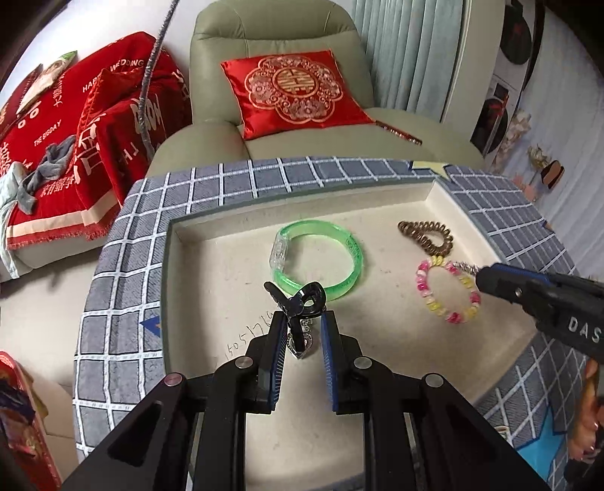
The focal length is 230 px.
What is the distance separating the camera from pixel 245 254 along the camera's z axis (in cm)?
19.6

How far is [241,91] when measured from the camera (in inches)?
22.79

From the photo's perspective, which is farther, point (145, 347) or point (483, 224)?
point (483, 224)

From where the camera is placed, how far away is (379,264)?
0.197 meters

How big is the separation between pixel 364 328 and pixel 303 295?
2.60 inches

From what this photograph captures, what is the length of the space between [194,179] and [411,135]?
25.99 inches

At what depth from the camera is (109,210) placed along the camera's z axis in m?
0.531

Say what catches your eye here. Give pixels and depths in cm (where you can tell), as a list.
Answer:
- red blanket (48, 119)
- shallow cream tray (226, 272): 18.4 cm
- pink-and-yellow bead bracelet (449, 289)
- rhinestone heart charm (307, 344): 14.9 cm
- bronze spiral hair tie (424, 234)
- green bangle (321, 260)

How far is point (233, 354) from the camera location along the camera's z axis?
0.475 feet

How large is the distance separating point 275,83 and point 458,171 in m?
0.575

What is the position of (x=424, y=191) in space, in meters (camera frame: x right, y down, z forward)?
(0.146, -0.081, 0.249)

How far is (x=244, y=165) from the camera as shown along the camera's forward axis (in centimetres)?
29.0

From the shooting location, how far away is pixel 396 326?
0.163m

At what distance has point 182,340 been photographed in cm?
13.9

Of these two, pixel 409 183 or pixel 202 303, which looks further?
pixel 409 183

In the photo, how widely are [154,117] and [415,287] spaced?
102.5cm

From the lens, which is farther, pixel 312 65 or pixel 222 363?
pixel 312 65

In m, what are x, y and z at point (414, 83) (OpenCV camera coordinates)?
(0.467, -0.744, 0.704)
